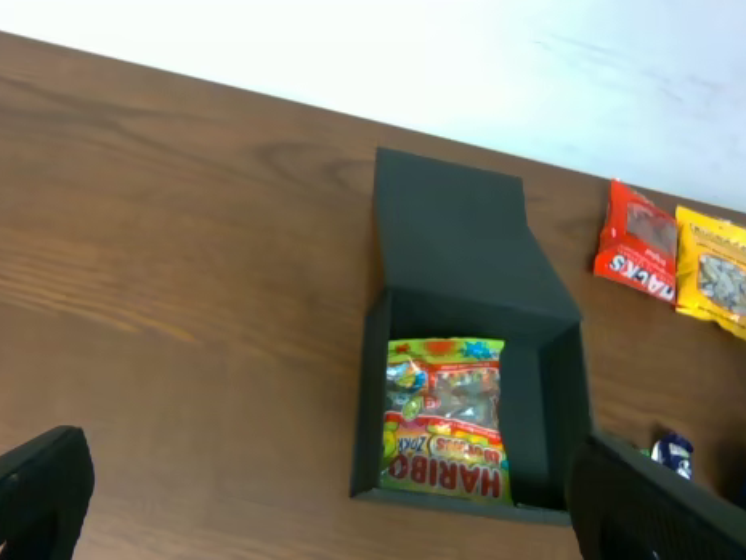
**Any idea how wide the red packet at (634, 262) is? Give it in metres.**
around 0.093 meters

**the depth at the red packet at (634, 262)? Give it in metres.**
around 0.615 meters

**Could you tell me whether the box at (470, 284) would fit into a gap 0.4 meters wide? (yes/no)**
yes

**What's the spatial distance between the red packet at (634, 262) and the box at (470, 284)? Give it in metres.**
around 0.249 meters

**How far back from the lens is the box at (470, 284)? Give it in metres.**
around 0.511 meters

